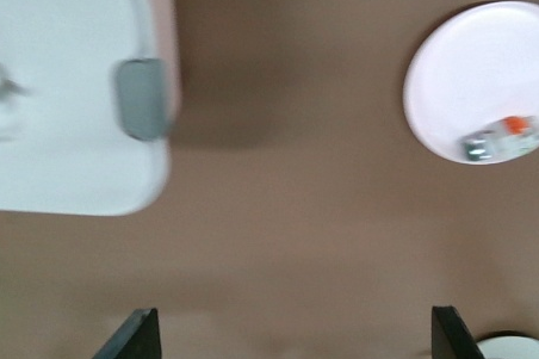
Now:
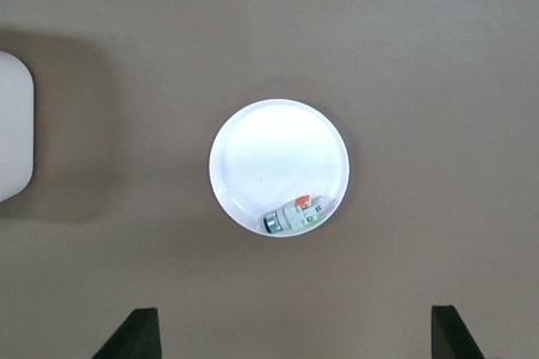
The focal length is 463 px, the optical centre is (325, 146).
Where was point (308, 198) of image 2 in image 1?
[516, 120]
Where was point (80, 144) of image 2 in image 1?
[231, 60]
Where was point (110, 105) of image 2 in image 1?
[270, 8]
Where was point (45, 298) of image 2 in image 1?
[199, 225]
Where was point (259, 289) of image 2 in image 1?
[439, 212]
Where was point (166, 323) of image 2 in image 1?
[333, 245]
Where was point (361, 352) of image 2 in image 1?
[537, 265]
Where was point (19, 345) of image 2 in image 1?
[174, 267]
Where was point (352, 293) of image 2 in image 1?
out of view
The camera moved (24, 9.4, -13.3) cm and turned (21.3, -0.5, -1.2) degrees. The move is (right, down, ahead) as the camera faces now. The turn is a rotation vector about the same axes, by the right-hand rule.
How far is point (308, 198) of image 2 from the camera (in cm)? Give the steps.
In image 1: (516, 120)
Lens distortion: small
Without the rotation = (516, 120) rotated by (-21.3, 0.5, 1.2) degrees = (530, 302)
Parallax in x = 530 - 308 = 222 px
Pixels from centre = 530 - 325 = 205 px
Depth = (focal length * move right - pixels from centre * move ahead) / parallax = (463 * 24 - 205 * (-13.3)) / 222 = (11112 - (-2726.5)) / 222 = 13838.5 / 222 = 62.3 cm
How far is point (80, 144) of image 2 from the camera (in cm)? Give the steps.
In image 1: (231, 60)
Lens distortion: small
Without the rotation = (231, 60) rotated by (-21.3, 0.5, 1.2) degrees = (235, 232)
Parallax in x = 235 - 80 = 155 px
Pixels from centre = 235 - 325 = -90 px
Depth = (focal length * move right - pixels from centre * move ahead) / parallax = (463 * 24 - (-90) * (-13.3)) / 155 = (11112 - 1197) / 155 = 9915 / 155 = 64.0 cm
